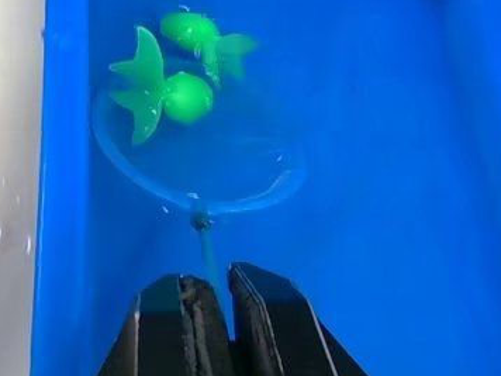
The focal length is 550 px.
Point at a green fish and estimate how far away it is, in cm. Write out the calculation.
Pixel: (180, 96)
Edge pixels: (115, 64), (181, 123)
Size in pixels = √((181 − 115)² + (123 − 64)²) = 89 px
Actual size ≈ 3.1 cm
Depth = focal length × actual size ÷ size in pixels = 550 × 3.1 ÷ 89 = 19.2 cm
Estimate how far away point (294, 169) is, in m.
0.191
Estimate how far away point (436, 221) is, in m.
0.200
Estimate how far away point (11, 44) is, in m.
0.207
